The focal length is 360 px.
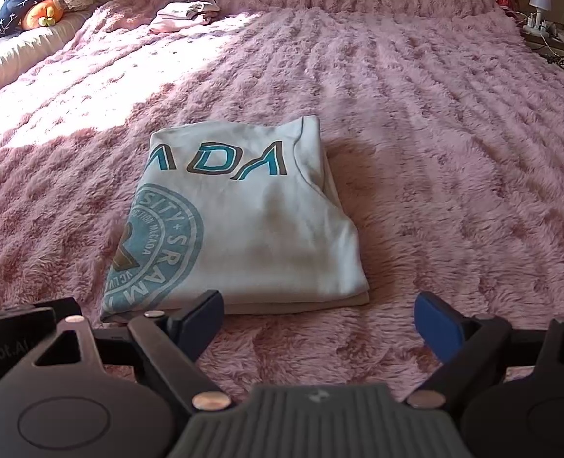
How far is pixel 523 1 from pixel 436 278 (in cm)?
214.5

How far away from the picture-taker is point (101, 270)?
15.09 inches

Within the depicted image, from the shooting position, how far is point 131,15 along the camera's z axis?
1.402 m

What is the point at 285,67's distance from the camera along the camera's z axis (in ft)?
2.681

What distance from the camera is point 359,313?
32.7 cm

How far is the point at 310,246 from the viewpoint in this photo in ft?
1.195

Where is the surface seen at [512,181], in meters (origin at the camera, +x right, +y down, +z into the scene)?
(0.309, -0.061, 0.422)

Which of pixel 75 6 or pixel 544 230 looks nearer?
pixel 544 230

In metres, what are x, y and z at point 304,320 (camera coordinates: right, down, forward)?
(0.020, 0.083, 0.329)

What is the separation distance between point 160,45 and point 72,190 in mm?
791

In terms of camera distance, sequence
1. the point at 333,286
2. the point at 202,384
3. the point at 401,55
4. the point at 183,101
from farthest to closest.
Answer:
the point at 401,55, the point at 183,101, the point at 333,286, the point at 202,384

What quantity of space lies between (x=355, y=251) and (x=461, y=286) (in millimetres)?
115

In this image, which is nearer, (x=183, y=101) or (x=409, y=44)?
(x=183, y=101)

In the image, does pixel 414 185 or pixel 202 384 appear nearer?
pixel 202 384

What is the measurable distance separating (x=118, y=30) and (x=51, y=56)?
12.89 inches

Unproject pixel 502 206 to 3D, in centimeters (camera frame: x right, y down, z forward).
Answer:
(27.9, -2.6, 40.5)

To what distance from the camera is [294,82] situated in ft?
2.378

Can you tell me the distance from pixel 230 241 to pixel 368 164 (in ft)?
0.784

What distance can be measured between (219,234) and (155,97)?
0.498 metres

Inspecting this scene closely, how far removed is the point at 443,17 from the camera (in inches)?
52.38

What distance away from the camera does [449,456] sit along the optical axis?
0.147 feet

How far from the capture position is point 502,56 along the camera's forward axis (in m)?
0.881

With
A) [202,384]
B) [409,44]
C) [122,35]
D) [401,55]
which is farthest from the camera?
[122,35]
